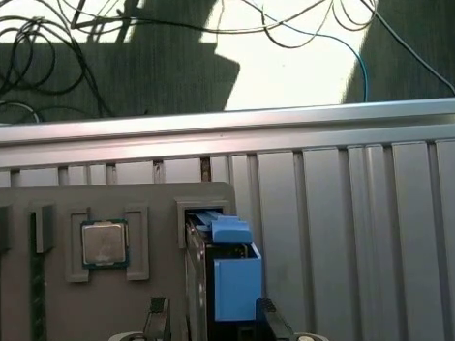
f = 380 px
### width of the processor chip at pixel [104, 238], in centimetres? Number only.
3.4

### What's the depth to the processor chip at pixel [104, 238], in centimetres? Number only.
29.9

